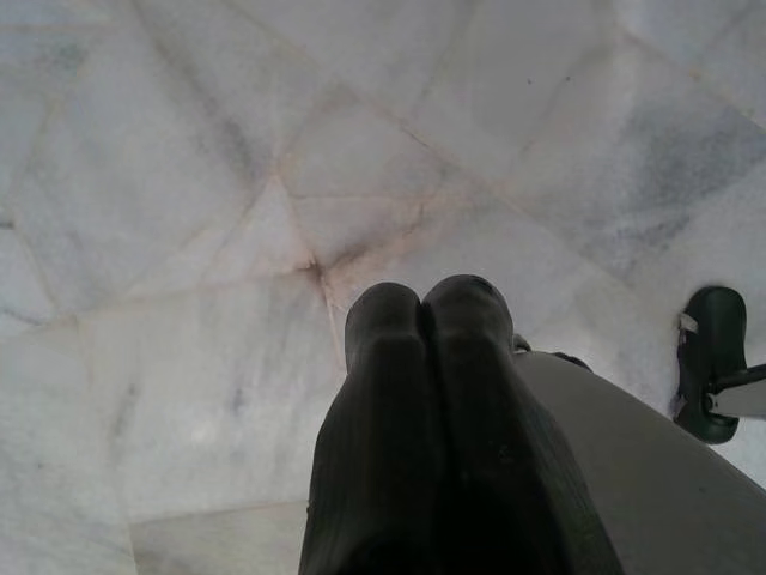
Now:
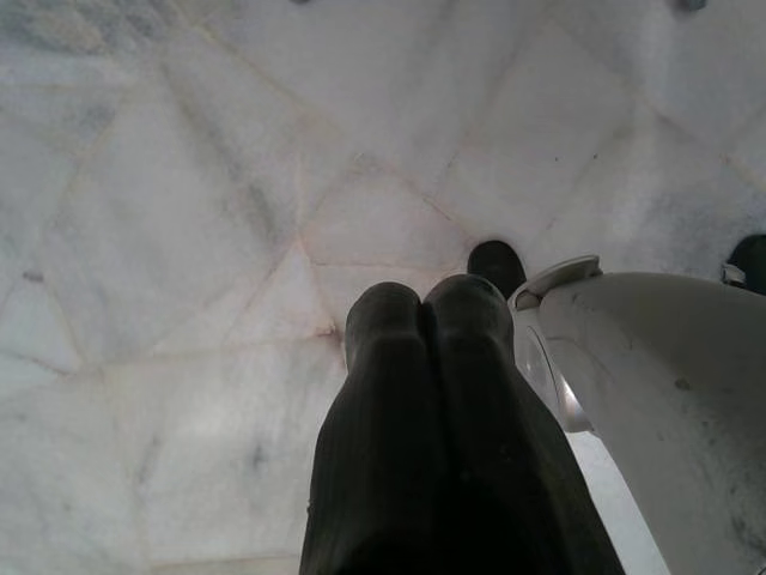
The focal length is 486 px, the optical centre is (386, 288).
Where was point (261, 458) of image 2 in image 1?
[241, 402]
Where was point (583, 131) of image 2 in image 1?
[555, 53]
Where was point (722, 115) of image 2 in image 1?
[690, 33]
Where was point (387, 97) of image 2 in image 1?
[361, 27]
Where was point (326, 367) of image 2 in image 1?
[306, 302]
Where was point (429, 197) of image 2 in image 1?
[405, 124]
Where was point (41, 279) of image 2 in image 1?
[11, 226]
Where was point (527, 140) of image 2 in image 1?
[500, 64]
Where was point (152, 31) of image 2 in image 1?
out of view
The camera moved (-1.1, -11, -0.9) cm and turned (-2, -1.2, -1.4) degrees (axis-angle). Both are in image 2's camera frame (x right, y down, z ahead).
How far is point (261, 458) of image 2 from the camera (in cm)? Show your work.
Same point in image 1: (241, 402)
Lens distortion: small
Without the rotation = (241, 402) rotated by (2, 1.2, 1.4) degrees = (251, 380)
Disparity in y = 380 - 458 = -78 px
Pixels from centre = 380 - 288 = 92 px
Depth = (focal length * move down - pixels from centre * move ahead) / disparity = (486 * (-11) - 92 * (-0.9)) / (-78) = (-5346 - (-82.8)) / (-78) = -5263.2 / (-78) = 67.5 cm
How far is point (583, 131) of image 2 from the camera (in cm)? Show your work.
Same point in image 1: (555, 53)
Lens distortion: small
Without the rotation = (555, 53) rotated by (2, 1.2, 1.4) degrees = (576, 34)
Disparity in y = 34 - 131 = -97 px
Pixels from centre = 34 - 288 = -254 px
Depth = (focal length * move down - pixels from centre * move ahead) / disparity = (486 * (-11) - (-254) * (-0.9)) / (-97) = (-5346 - 228.6) / (-97) = -5574.6 / (-97) = 57.5 cm
